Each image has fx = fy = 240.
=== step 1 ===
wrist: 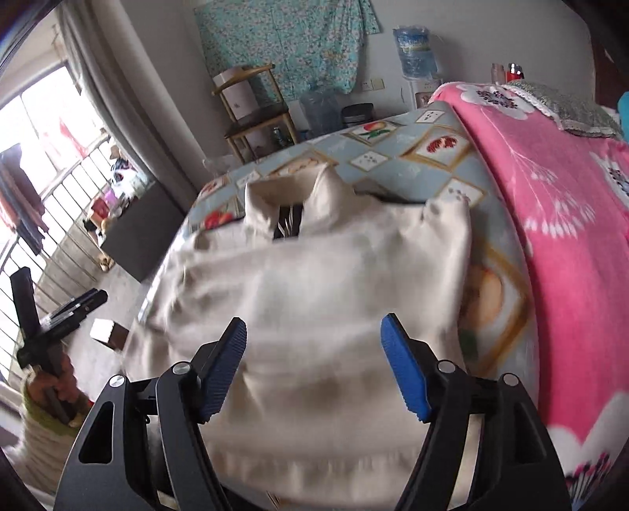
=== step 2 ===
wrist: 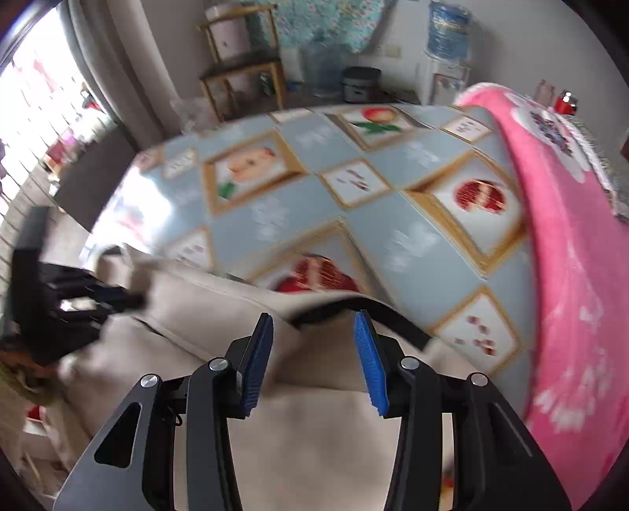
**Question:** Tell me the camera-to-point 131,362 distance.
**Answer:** around 0.18 meters

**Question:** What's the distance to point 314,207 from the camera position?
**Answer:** around 0.26 meters

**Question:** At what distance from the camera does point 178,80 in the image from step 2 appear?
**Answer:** around 1.01 meters

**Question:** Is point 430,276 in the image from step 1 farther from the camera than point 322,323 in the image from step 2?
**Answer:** yep

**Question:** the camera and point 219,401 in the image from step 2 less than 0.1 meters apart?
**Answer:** yep

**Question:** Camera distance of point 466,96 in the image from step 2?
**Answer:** around 0.36 meters

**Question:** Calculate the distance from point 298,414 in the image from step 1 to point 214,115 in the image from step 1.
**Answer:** around 2.01 meters

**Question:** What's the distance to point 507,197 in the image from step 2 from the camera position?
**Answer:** around 0.20 meters

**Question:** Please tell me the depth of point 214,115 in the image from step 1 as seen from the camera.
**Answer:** around 1.54 meters

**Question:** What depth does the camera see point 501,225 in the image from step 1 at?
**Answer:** around 0.22 meters

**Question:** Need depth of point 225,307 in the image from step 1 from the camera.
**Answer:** around 0.31 meters

